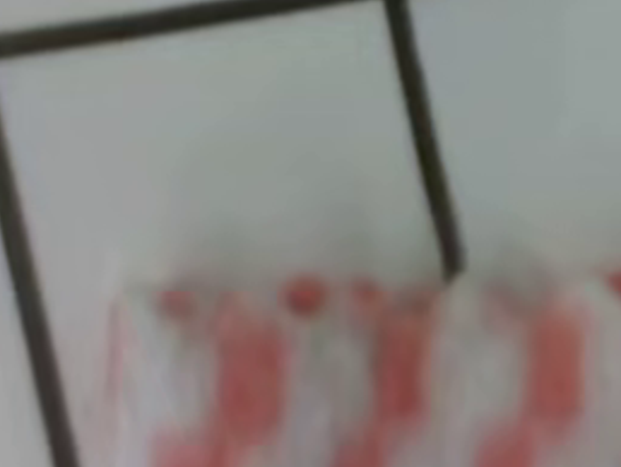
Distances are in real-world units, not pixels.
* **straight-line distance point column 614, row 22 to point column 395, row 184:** 0.030m
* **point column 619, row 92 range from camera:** 0.150m
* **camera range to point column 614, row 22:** 0.144m
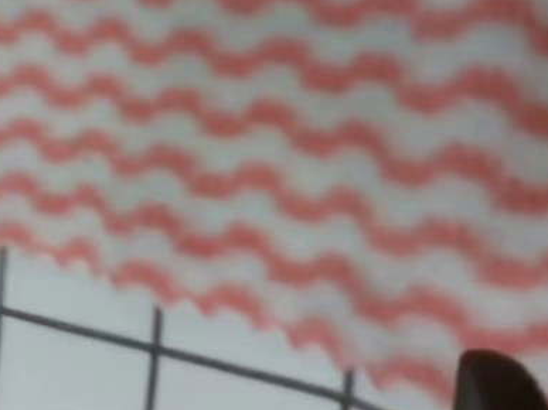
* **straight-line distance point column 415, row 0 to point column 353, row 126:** 0.027m
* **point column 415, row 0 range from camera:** 0.167m
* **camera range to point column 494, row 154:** 0.163m
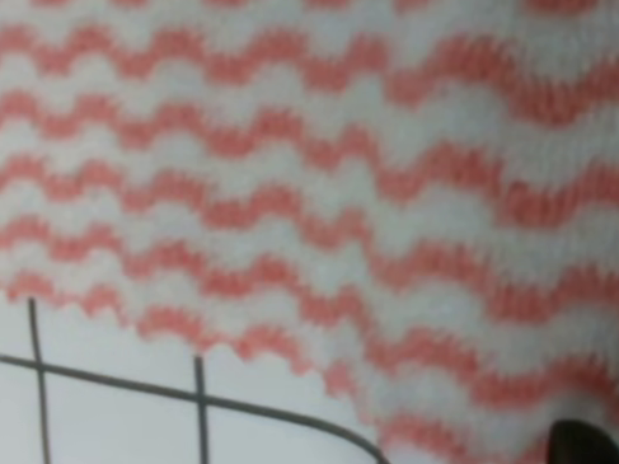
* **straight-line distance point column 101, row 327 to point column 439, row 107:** 0.096m
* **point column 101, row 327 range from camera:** 0.180m
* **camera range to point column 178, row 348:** 0.171m
